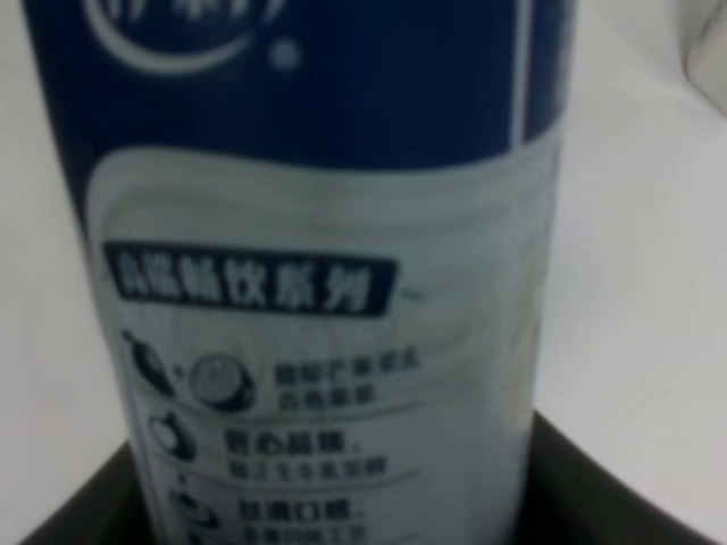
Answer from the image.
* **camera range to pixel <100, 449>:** 10.2 inches
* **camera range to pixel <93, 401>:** 10.4 inches
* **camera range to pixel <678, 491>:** 10.4 inches
